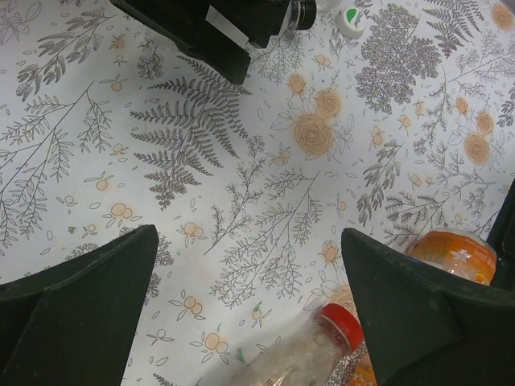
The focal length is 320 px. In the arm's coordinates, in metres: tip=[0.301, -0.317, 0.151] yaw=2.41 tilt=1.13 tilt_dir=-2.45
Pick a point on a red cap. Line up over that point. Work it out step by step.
Red cap: at (333, 311)
Spot straight below the gripper: (206, 250)
Gap right in the image ≈ 0.101 m
Gap up in the image ≈ -0.050 m
Image right, in the arm's axes = (cos(yaw), sin(yaw)) = (cos(2.41), sin(2.41)) = (-0.744, 0.668)
Image up, in the arm's axes = (-sin(yaw), cos(yaw)) = (-0.668, -0.744)
Move = gap right × image right + gap up × image up = 0.101 × (-0.744, 0.668) + (-0.050) × (-0.668, -0.744) = (-0.042, 0.105) m
Goal = tip + move = (0.301, -0.317) + (-0.042, 0.105) = (0.259, -0.212) m
Distance to move = √((-0.042)² + 0.105²) = 0.113 m
Lined up to begin with (within 0.02 m)? 0.113 ≥ 0.02, so no
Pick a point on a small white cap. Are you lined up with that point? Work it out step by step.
Small white cap: at (351, 19)
Spot straight below the gripper: (206, 250)
Gap right in the image ≈ 0.147 m
Gap up in the image ≈ 0.251 m
Image right, in the arm's axes = (cos(yaw), sin(yaw)) = (cos(2.41), sin(2.41)) = (-0.744, 0.668)
Image up, in the arm's axes = (-sin(yaw), cos(yaw)) = (-0.668, -0.744)
Move = gap right × image right + gap up × image up = 0.147 × (-0.744, 0.668) + 0.251 × (-0.668, -0.744) = (-0.277, -0.089) m
Goal = tip + move = (0.301, -0.317) + (-0.277, -0.089) = (0.024, -0.406) m
Distance to move = √((-0.277)² + (-0.089)²) = 0.291 m
Lined up (within 0.02 m)? 0.291 ≥ 0.02, so no
